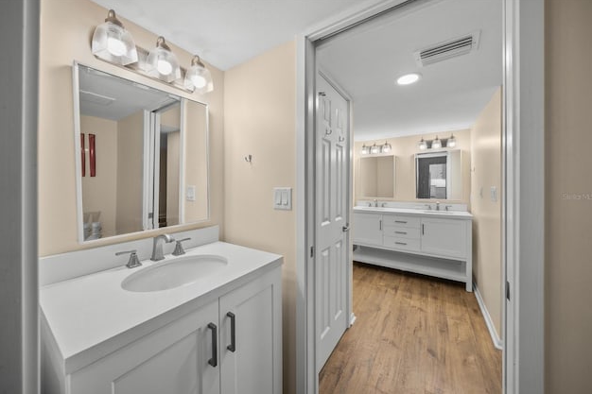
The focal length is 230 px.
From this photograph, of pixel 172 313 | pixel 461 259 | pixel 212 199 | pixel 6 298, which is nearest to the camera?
pixel 6 298

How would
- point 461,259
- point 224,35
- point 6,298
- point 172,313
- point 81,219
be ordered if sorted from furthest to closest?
point 461,259, point 224,35, point 81,219, point 172,313, point 6,298

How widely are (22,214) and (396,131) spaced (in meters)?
3.85

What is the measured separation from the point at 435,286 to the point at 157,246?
3202mm

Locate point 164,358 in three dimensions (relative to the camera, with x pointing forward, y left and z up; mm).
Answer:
(709, 415, -507)

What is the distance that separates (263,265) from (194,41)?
1.30 metres

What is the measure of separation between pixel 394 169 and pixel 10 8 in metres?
4.10

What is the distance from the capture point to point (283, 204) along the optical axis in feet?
4.32

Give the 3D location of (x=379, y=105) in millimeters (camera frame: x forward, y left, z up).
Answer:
(2340, -859, 945)

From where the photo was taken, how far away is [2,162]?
0.89 ft

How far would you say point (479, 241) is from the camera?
2.58 meters

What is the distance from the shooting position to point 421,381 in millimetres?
1516

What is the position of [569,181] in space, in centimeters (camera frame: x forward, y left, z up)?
(66, -78, 4)

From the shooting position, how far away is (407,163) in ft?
12.3

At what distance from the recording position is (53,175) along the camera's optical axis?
911 millimetres

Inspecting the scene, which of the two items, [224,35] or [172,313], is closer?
[172,313]

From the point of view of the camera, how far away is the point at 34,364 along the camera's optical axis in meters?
0.29

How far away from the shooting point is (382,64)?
1.55 metres

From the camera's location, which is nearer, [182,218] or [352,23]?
[352,23]

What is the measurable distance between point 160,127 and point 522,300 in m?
1.73

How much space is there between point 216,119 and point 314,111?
2.36 ft

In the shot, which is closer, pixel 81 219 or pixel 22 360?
pixel 22 360

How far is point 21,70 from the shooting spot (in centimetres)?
29
